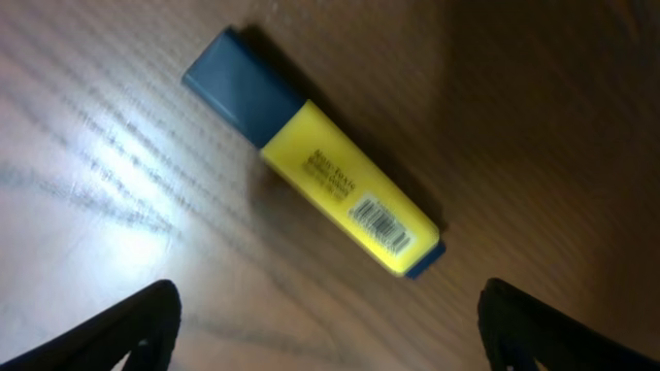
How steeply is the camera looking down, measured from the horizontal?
71 degrees

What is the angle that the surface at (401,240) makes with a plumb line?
87 degrees

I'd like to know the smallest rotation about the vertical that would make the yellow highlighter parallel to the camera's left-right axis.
45 degrees

